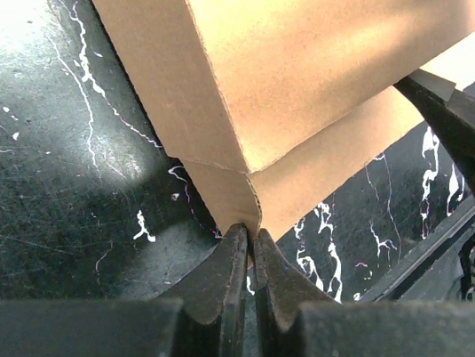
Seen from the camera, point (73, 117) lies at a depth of 0.15 meters.
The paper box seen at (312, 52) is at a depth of 0.12 meters.
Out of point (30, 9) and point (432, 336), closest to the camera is point (432, 336).
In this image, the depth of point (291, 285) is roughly 0.09 meters.
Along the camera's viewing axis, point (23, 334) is 0.03 meters out.
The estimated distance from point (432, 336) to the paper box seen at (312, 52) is 0.10 meters.
